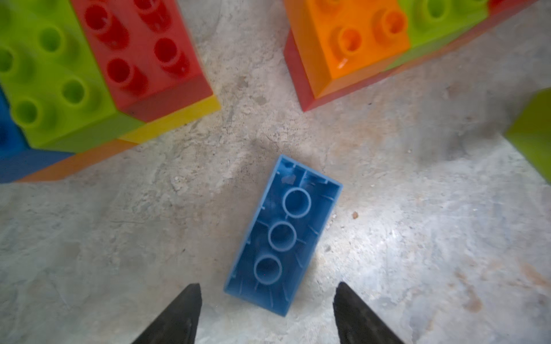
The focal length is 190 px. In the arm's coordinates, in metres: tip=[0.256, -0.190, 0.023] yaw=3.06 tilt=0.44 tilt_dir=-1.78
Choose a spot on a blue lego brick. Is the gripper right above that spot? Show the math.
Blue lego brick: at (283, 235)
Where the gripper would land: (268, 288)
Offset right in the image ≈ 0.008 m
Offset up in the image ≈ 0.025 m
Image right, in the arm's axes = (cos(yaw), sin(yaw)) = (cos(3.06), sin(3.06)) = (-0.997, 0.082)
Image up, in the arm's axes = (-sin(yaw), cos(yaw)) = (-0.082, -0.997)
Move = offset right · image right + offset up · image up = 0.008 · (-0.997, 0.082) + 0.025 · (-0.082, -0.997) = (-0.010, -0.024) m
Target = tip + move = (0.256, -0.190) + (-0.010, -0.024) = (0.246, -0.214) m
Distance to move = √((-0.010)² + (-0.024)²) = 0.026 m
Lined up (within 0.02 m)? 0.026 ≥ 0.02, so no
